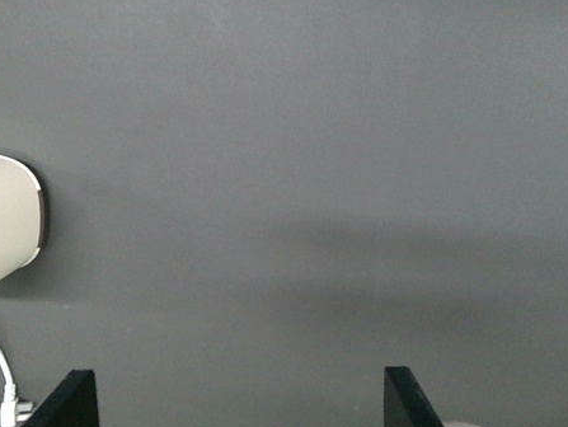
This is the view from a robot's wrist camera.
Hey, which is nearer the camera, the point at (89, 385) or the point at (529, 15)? the point at (89, 385)
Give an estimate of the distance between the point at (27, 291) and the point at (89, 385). approximately 53.3 cm
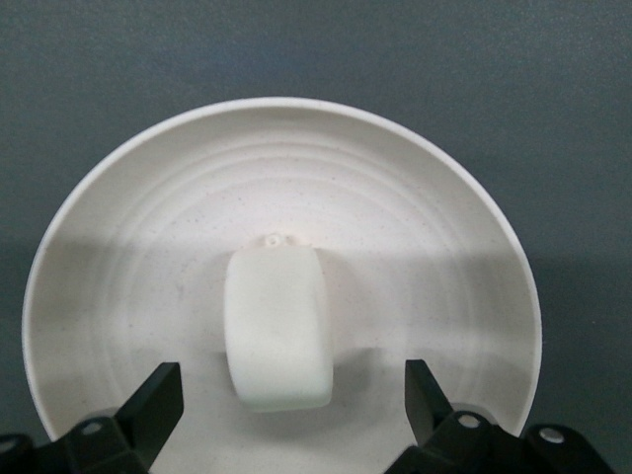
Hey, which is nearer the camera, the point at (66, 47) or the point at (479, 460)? the point at (479, 460)
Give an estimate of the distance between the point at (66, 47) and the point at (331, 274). approximately 13.8 cm
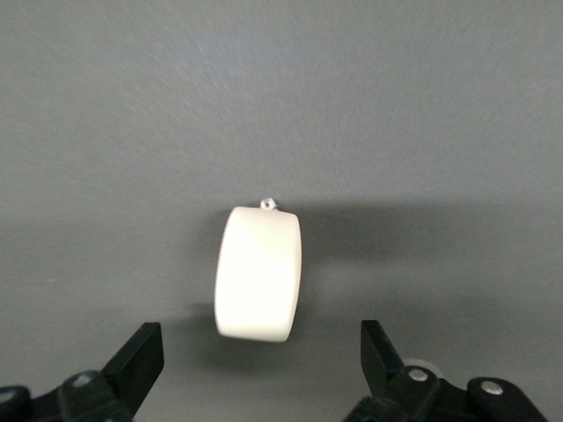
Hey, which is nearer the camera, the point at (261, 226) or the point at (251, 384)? the point at (261, 226)
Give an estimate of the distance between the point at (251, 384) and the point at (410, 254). approximately 11.5 cm
